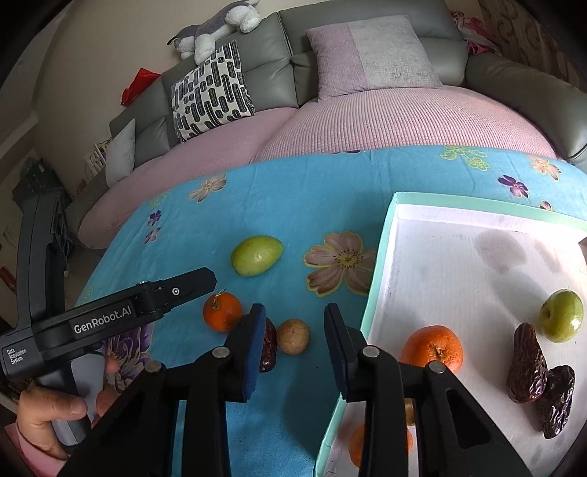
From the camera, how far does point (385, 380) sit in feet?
0.196

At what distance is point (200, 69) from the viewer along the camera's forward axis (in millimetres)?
662

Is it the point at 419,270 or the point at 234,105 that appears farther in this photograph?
the point at 234,105

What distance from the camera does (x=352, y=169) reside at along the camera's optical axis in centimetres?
28.0

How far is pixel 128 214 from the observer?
0.683 metres

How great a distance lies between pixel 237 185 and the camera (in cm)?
35.3

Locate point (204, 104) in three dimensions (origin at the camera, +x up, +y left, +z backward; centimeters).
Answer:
(58.4, 34.6, -69.8)

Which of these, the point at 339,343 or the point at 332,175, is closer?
the point at 339,343

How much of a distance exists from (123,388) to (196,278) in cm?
19.2

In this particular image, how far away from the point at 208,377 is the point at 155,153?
1.440 m

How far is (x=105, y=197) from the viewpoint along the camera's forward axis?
3.306 ft

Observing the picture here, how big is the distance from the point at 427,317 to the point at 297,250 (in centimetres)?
13.7

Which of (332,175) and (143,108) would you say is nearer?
(332,175)

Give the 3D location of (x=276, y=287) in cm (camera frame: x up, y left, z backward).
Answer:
(-3.2, 1.5, -20.5)

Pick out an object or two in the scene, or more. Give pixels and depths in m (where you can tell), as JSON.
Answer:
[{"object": "dark date", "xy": [268, 345]}, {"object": "small brown round fruit", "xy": [292, 337], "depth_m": 0.148}, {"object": "green fruit", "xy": [256, 255], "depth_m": 0.206}, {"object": "box", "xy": [381, 257], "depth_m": 0.152}, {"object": "blue flowered cloth", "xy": [293, 206], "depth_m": 0.271}]

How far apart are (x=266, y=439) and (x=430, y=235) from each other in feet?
0.704

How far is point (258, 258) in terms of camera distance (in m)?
0.206

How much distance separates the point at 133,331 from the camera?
0.719ft
